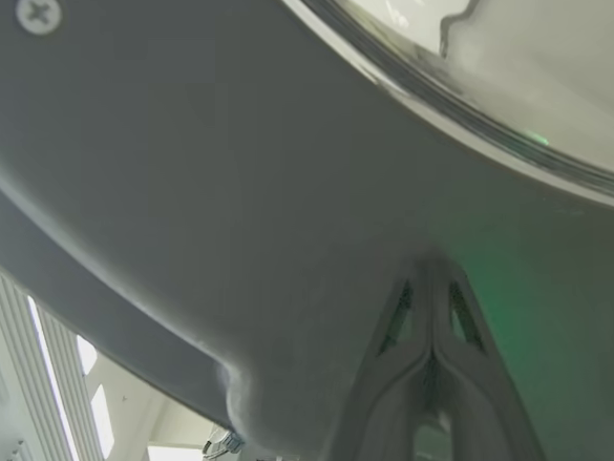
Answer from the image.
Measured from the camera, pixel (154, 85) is 0.118 metres away.
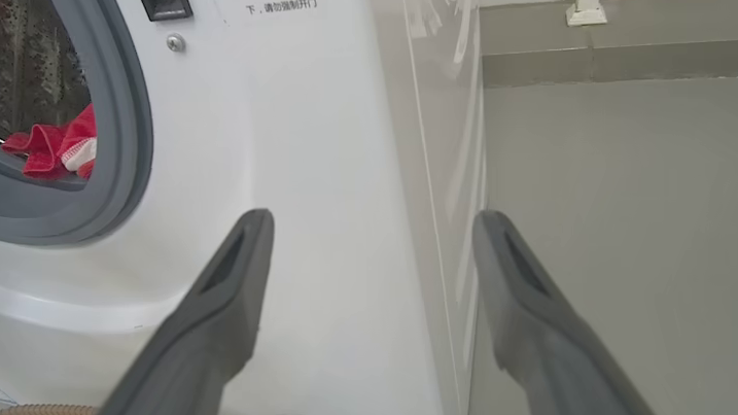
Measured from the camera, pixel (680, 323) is 0.528 metres away.
